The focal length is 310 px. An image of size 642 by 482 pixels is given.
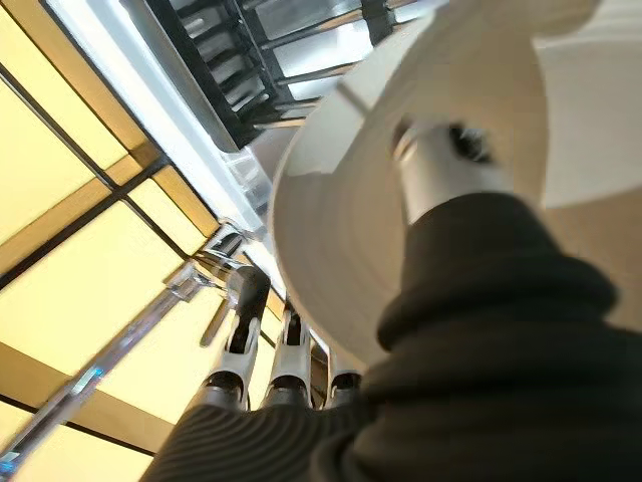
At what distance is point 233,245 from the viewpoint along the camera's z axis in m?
0.313

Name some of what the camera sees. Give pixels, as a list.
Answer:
- plate [341, 201]

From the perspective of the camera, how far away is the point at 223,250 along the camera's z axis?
1.019 feet
